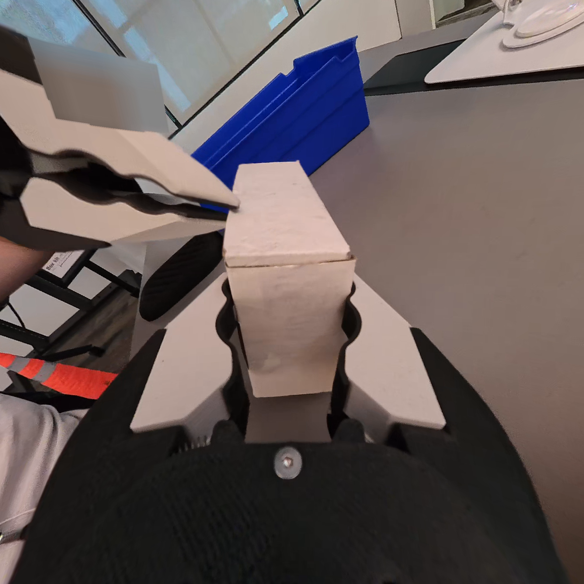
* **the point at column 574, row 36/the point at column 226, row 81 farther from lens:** The point at column 226, row 81.
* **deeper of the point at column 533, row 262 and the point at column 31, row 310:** The point at column 31, row 310.
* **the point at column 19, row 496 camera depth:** 26.4 cm.
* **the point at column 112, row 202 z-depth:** 11.2 cm.
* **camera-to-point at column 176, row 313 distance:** 37.0 cm.
